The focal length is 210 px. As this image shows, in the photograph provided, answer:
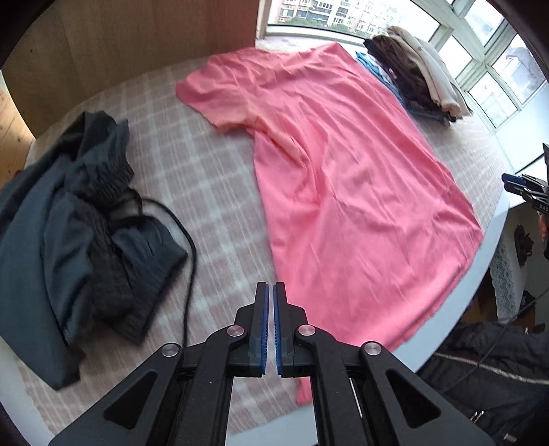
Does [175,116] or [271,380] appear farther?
[175,116]

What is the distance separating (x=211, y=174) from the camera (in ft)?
0.775

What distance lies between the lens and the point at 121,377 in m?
0.140

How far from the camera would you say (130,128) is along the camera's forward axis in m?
0.242

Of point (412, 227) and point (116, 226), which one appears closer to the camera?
point (116, 226)

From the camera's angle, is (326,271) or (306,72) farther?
(306,72)

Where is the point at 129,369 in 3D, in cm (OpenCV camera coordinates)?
(-16.0, 15.9, 14.8)

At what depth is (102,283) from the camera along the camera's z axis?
5.69 inches

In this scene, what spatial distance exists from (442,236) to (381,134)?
0.686 feet

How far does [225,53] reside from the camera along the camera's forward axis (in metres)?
0.323

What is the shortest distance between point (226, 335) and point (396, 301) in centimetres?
23.8

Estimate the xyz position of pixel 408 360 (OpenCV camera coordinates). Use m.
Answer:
(0.179, 0.179, 0.192)

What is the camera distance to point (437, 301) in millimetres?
239

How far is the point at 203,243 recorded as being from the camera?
21.0 centimetres

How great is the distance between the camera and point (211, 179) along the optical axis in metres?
0.234

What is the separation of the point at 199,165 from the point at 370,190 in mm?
226

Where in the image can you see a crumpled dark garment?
(67, 220)

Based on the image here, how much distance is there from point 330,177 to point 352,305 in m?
0.158
